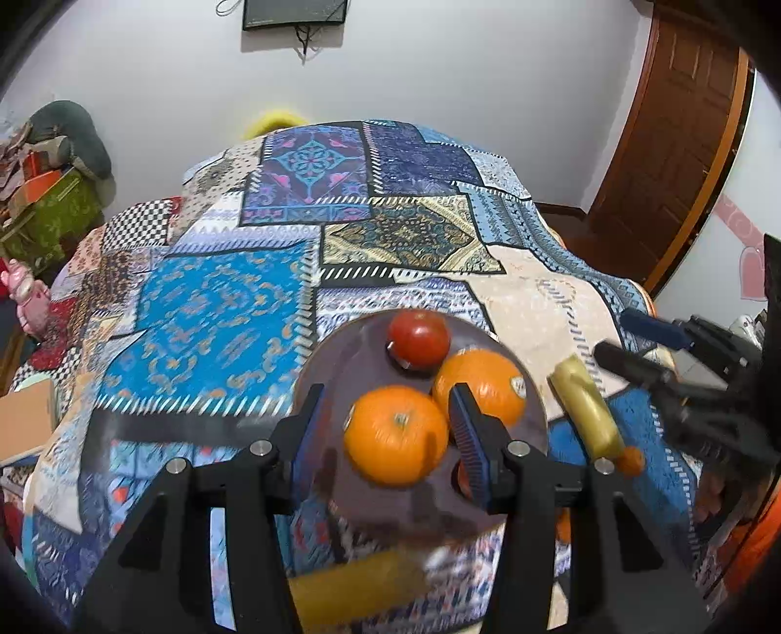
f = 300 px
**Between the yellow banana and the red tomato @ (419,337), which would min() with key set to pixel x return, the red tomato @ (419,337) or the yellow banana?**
The red tomato

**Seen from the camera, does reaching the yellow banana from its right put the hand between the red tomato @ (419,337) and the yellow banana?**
No

